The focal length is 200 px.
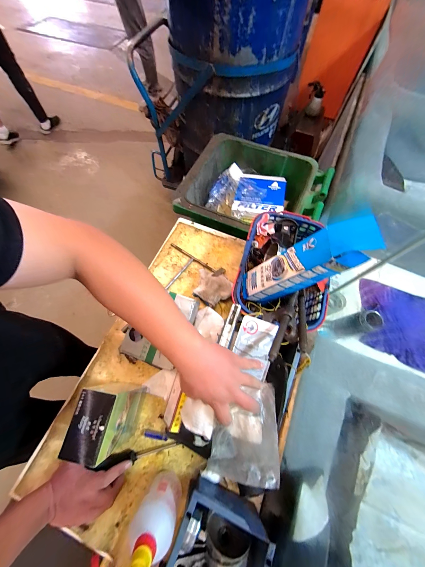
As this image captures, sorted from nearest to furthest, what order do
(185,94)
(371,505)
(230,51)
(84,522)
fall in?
(84,522), (371,505), (230,51), (185,94)

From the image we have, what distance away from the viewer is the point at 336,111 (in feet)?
6.344

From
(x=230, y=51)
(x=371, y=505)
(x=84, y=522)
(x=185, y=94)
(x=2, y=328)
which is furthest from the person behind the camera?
(x=185, y=94)

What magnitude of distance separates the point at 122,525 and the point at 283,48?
1566mm

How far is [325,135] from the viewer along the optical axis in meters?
2.102

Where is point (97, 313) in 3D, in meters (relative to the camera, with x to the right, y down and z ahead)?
(-0.854, 0.225, 1.500)

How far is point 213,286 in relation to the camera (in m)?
0.576

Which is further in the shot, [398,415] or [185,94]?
[185,94]

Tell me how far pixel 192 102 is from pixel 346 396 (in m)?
1.390

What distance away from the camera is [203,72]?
87.8cm

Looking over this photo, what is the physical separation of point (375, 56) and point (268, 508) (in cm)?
232.3

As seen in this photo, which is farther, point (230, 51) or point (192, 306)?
point (230, 51)

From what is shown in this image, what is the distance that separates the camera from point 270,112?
1055mm

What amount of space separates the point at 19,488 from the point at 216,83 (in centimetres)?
145.8

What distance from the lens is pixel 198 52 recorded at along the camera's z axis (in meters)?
0.890

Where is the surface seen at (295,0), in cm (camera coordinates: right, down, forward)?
(28.9, -98.1, 70.2)

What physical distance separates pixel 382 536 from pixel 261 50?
1799 mm

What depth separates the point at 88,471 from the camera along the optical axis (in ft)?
1.336

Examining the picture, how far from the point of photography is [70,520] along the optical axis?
389 mm

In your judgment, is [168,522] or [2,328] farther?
[2,328]

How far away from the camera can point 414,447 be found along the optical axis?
74.9 centimetres

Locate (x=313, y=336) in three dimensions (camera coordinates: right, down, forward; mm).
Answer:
(244, 129, 491)

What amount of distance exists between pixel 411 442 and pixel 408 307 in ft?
1.772
